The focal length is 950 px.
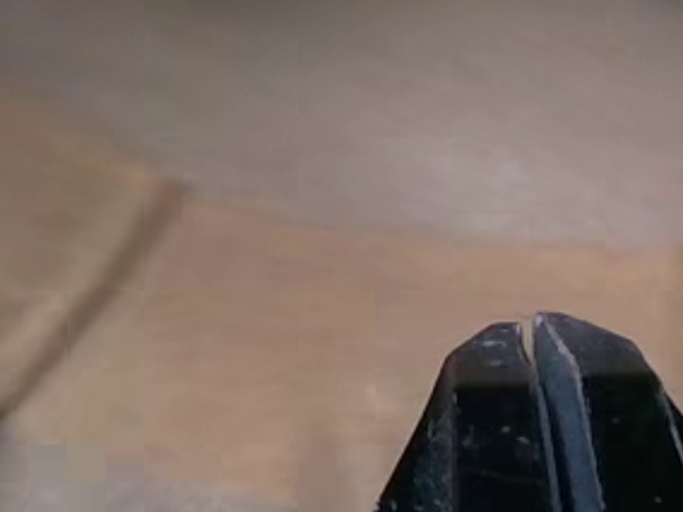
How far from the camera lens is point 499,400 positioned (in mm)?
75

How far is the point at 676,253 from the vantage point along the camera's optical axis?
11.5 centimetres

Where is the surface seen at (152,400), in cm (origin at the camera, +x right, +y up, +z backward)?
(-2.2, -1.7, -11.3)

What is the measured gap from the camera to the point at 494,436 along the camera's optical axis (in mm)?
72

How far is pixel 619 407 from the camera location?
0.235ft

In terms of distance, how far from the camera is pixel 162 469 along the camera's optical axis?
107 mm

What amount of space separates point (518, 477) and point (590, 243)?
5.9 centimetres

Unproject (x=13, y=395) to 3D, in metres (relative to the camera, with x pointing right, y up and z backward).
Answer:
(-0.038, -0.016, -0.114)

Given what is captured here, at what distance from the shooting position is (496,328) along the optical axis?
0.09m

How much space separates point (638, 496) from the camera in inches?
2.56

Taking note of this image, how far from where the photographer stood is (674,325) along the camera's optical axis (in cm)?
10.8

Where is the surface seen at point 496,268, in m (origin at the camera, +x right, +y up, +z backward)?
(0.020, -0.002, -0.122)

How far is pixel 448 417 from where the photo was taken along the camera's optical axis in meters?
0.07
